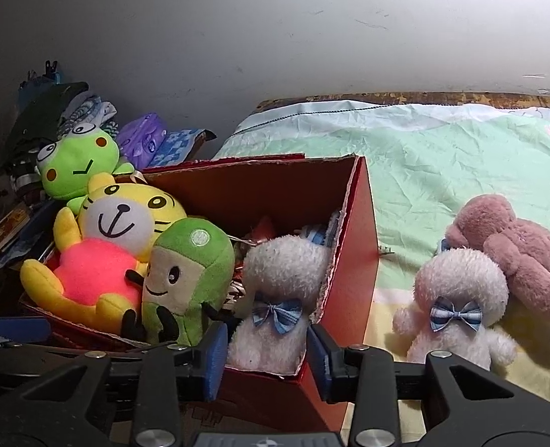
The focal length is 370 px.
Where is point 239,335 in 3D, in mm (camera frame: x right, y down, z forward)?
(-26, 82, 268)

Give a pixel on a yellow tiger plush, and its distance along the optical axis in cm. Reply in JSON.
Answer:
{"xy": [102, 258], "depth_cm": 32.2}

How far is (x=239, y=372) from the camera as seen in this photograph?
7.61 inches

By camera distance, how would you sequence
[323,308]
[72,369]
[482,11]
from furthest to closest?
1. [482,11]
2. [323,308]
3. [72,369]

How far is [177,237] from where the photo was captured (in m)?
0.304

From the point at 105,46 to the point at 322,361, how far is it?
37.09 inches

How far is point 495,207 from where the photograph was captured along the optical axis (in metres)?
0.303

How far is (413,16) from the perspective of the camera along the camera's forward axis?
52.9cm

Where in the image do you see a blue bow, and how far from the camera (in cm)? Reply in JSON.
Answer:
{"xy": [288, 317], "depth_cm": 25.2}

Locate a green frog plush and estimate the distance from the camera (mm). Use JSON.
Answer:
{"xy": [78, 162], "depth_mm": 536}

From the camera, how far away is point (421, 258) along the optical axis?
0.361 m

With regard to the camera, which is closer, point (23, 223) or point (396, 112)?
point (396, 112)

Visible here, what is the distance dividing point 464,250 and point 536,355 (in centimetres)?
11.7

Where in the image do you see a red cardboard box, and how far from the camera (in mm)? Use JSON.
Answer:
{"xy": [349, 264], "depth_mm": 259}

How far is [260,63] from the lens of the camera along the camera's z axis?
0.707 metres

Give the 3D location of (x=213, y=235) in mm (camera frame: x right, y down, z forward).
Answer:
(-51, 10, 311)

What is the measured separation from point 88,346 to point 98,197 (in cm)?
16.2

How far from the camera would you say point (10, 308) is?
1.043m

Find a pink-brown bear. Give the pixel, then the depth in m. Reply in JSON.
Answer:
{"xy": [526, 254], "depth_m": 0.266}

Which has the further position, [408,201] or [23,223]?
[23,223]

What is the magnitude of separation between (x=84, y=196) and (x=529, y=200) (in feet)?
2.089

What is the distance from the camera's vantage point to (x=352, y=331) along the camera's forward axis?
0.908 ft
